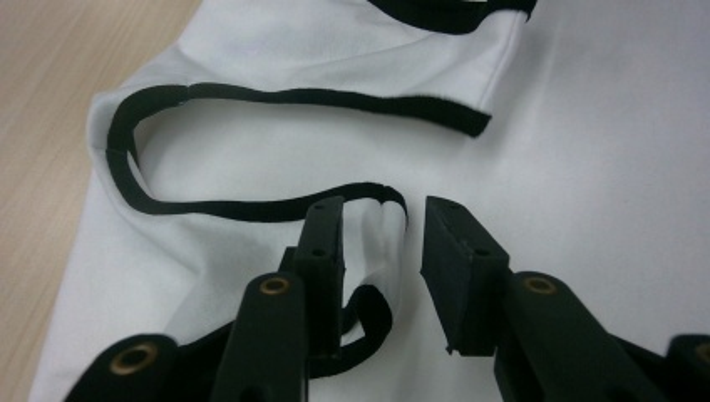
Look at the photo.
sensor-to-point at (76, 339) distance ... 16.2 cm
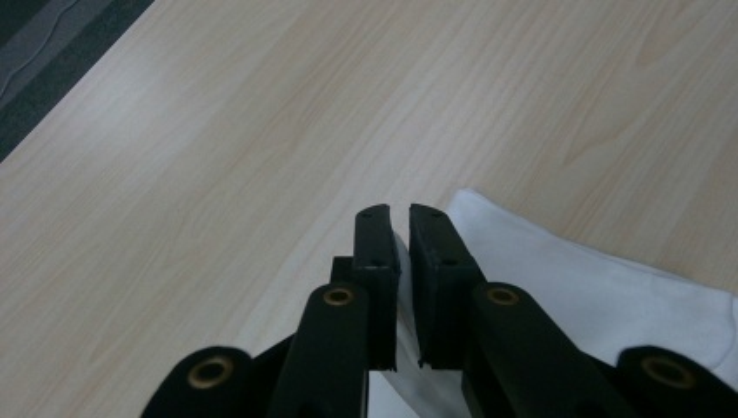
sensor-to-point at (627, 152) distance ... 23.1 cm
